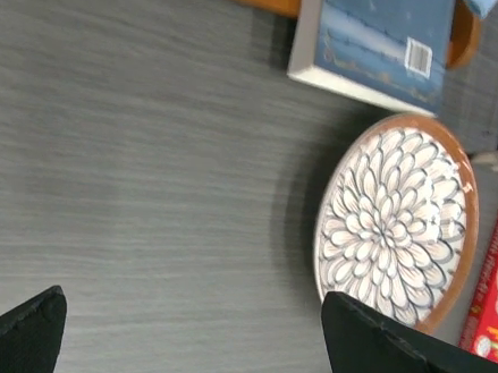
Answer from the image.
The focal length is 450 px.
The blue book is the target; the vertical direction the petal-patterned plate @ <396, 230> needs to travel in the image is up.
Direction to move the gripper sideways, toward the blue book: right.
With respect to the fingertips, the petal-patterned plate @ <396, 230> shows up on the right side of the frame.
